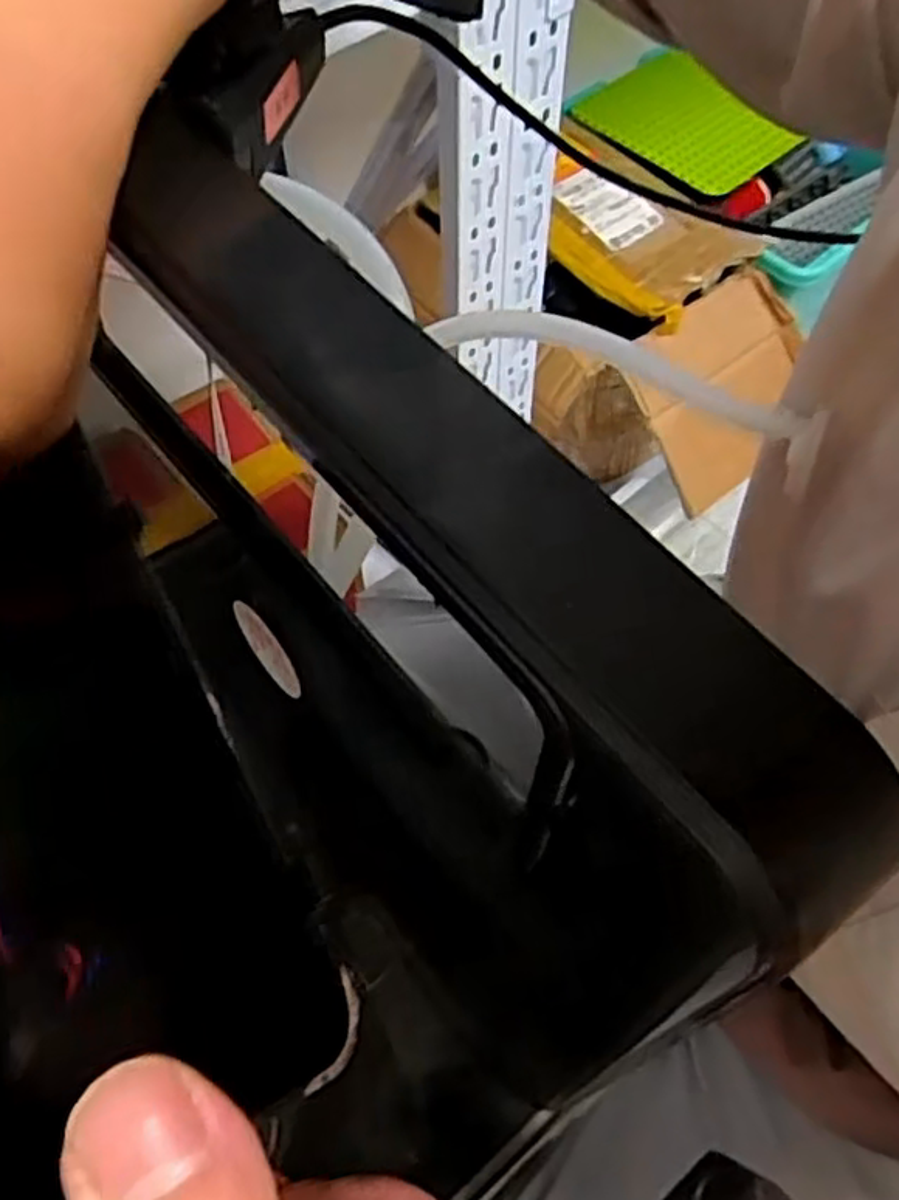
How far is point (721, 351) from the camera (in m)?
1.07
